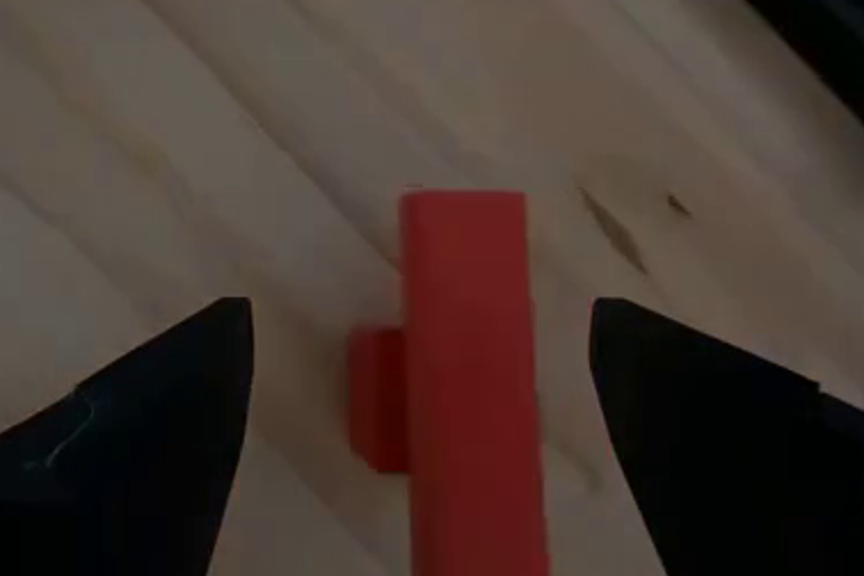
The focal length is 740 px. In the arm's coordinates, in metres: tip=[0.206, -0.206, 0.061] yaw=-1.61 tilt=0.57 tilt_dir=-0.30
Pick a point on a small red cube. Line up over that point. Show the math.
Small red cube: pixel (373, 401)
Where the gripper would land: (360, 329)
Error right in the picture ≈ 0.001 m
Error up in the picture ≈ -0.015 m
Picture right, in the arm's axes = (cos(yaw), sin(yaw)) = (cos(-1.61), sin(-1.61)) = (-0.039, -0.999)
Picture up, in the arm's axes = (-sin(yaw), cos(yaw)) = (0.999, -0.039)
Move = error right × picture right + error up × picture up = 0.001 × (-0.039, -0.999) + (-0.015) × (0.999, -0.039) = (-0.015, 0.000) m
New position = tip + move = (0.206, -0.206) + (-0.015, 0.000) = (0.191, -0.206) m
Distance to move = √((-0.015)² + 0.000²) = 0.015 m
Already lined up (within 0.02 m)? 0.015 < 0.02, so yes
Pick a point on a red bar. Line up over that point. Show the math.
Red bar: pixel (469, 385)
Where the gripper would land: (360, 329)
Error right in the picture ≈ 0.014 m
Error up in the picture ≈ -0.010 m
Picture right, in the arm's axes = (cos(yaw), sin(yaw)) = (cos(-1.61), sin(-1.61)) = (-0.039, -0.999)
Picture up, in the arm's axes = (-sin(yaw), cos(yaw)) = (0.999, -0.039)
Move = error right × picture right + error up × picture up = 0.014 × (-0.039, -0.999) + (-0.010) × (0.999, -0.039) = (-0.011, -0.014) m
New position = tip + move = (0.206, -0.206) + (-0.011, -0.014) = (0.195, -0.220) m
Distance to move = √((-0.011)² + (-0.014)²) = 0.018 m
Already lined up (within 0.02 m)? 0.018 < 0.02, so yes
